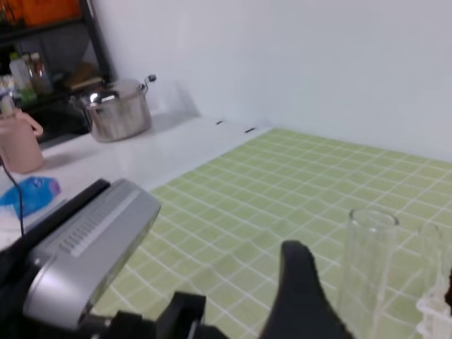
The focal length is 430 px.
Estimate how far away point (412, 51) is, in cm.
75.1
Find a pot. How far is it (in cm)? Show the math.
Pixel: (115, 109)
Edge pixels: (85, 116), (147, 104)
Span in the image = sqrt((147 - 85)^2 + (116 - 104)^2) = 63 px
Actual span ≈ 19.0 cm
Depth = focal length * actual span / span in the image = 430 * 19.0 / 63 = 129.7 cm
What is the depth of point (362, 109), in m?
0.882
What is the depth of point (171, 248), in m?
0.687
